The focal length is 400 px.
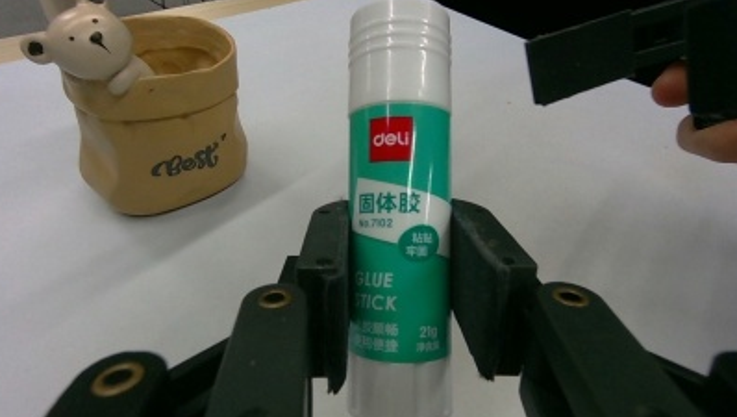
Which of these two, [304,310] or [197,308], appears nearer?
[304,310]

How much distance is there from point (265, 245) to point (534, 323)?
6.53 inches

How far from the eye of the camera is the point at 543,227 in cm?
24.6

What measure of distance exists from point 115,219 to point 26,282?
46 mm

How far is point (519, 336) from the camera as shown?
69mm

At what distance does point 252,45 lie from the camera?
0.37 meters

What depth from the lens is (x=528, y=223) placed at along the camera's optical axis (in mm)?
246

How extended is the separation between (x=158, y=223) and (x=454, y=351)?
162 mm

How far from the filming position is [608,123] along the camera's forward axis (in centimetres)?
35.0

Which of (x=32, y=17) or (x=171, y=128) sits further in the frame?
(x=32, y=17)

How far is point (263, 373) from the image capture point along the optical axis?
49mm

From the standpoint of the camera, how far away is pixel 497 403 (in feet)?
0.55

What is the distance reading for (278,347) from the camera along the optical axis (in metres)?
0.05

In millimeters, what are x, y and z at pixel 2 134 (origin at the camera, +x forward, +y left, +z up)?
(244, 226, 46)

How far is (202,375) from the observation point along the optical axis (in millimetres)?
64

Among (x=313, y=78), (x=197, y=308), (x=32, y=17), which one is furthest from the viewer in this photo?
(x=32, y=17)

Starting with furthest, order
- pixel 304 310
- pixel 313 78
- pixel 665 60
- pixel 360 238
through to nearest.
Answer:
pixel 313 78, pixel 665 60, pixel 360 238, pixel 304 310

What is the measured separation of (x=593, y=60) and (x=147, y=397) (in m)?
0.17

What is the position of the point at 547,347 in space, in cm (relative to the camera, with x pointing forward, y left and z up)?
(5.9, -2.6, -2.0)

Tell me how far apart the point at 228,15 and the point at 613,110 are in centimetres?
41.7

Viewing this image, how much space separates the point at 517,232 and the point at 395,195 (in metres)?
0.18

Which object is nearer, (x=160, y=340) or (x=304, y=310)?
(x=304, y=310)

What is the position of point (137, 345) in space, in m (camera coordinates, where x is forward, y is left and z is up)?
(0.164, 0.095, -0.056)
